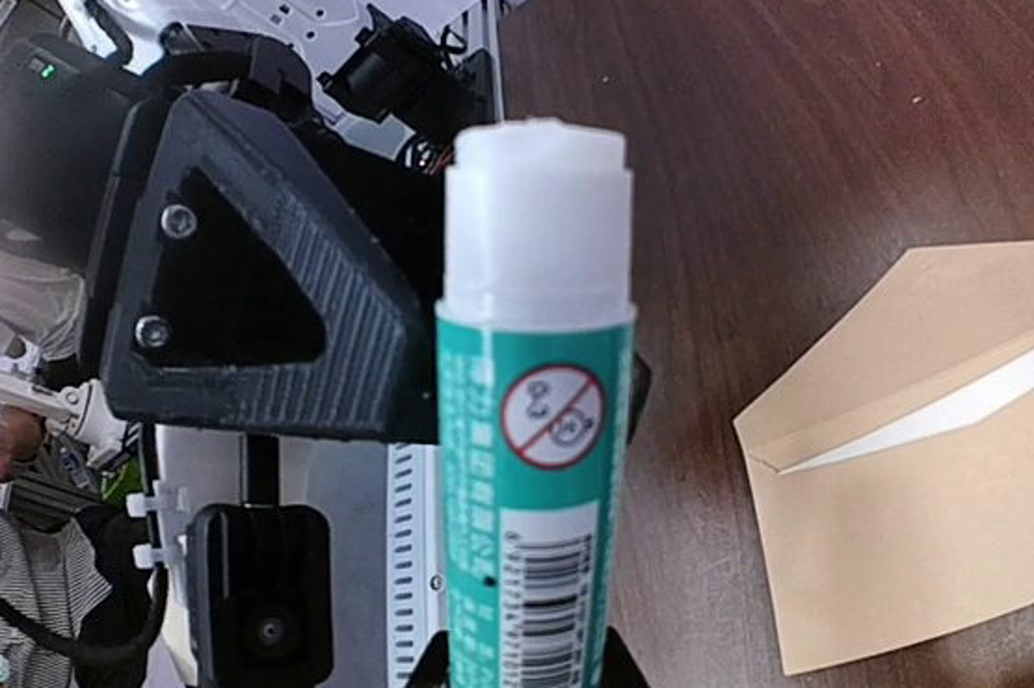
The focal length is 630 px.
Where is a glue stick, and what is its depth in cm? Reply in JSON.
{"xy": [536, 315], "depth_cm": 5.4}
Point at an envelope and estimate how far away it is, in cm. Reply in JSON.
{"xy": [921, 454], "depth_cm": 23.1}
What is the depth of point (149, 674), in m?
0.559
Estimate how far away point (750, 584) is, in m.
0.261
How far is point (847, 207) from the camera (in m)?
0.300
